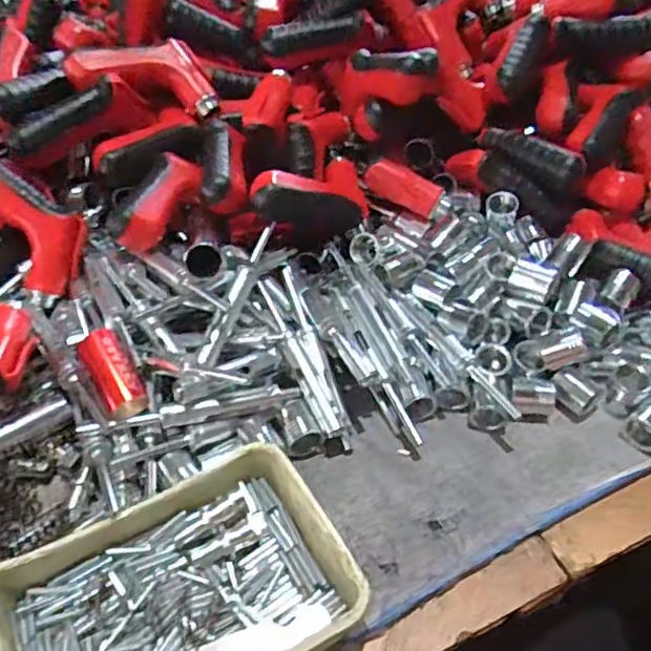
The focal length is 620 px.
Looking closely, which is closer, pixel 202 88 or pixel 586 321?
pixel 586 321

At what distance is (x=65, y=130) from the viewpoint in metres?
0.539

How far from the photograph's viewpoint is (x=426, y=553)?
413 millimetres

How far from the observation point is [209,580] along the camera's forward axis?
1.284 ft

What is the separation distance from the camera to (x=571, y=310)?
1.698ft

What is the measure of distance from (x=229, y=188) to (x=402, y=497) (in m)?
0.287

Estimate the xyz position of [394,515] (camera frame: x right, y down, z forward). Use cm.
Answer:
(4.8, 13.3, 43.4)

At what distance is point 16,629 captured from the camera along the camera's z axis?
1.214ft

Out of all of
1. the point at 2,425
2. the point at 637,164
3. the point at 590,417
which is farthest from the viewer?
the point at 637,164

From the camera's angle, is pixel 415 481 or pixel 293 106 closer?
pixel 415 481

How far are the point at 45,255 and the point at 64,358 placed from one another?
0.352 ft

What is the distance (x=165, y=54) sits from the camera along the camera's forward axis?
1.930 ft

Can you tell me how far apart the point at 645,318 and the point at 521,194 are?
162 mm

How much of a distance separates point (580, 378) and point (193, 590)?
0.334 m

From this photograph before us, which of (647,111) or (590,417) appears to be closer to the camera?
(590,417)

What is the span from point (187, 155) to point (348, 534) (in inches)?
14.35

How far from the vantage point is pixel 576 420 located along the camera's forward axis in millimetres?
495

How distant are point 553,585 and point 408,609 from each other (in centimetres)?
10.0

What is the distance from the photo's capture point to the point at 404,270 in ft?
1.826

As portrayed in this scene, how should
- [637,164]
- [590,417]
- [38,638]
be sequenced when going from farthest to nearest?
[637,164], [590,417], [38,638]

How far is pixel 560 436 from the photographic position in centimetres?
48.6

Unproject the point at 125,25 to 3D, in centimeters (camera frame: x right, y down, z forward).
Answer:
(-20.1, -30.1, 62.2)

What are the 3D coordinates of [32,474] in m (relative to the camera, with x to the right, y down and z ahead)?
(-0.212, 0.107, 0.446)
